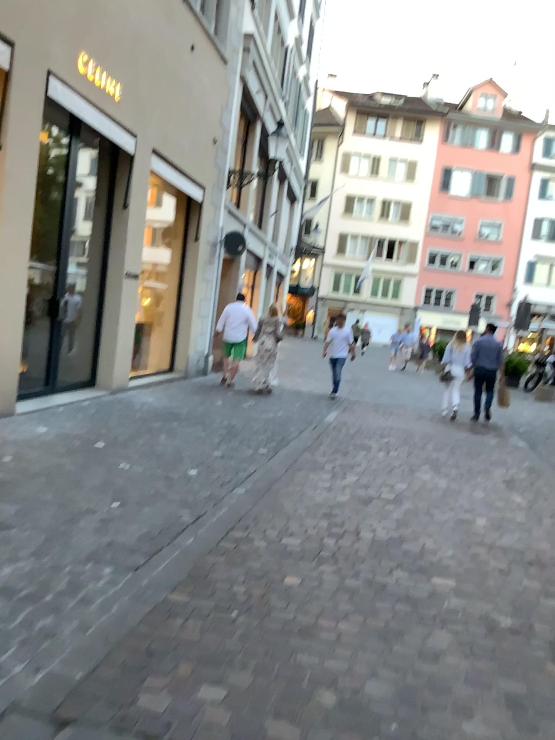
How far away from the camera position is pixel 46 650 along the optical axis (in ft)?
7.84

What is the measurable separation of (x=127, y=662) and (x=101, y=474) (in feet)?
6.99

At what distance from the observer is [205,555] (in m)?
3.46

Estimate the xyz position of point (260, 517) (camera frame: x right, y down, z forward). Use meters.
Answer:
(-0.11, 1.04, 4.10)

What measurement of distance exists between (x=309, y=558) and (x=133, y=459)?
5.77 ft

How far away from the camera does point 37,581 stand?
294 cm

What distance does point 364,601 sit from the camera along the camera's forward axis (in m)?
3.11

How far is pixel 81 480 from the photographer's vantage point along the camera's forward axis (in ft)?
13.8

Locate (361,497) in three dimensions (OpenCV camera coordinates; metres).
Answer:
(0.65, 1.03, 4.70)

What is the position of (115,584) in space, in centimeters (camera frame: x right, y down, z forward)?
(-78, 108, 299)

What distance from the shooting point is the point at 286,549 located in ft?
12.1

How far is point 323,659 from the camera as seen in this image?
8.25 feet

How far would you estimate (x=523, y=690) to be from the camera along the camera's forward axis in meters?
2.43

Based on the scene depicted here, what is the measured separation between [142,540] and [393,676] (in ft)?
5.43

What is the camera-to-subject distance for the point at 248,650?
2.51 metres
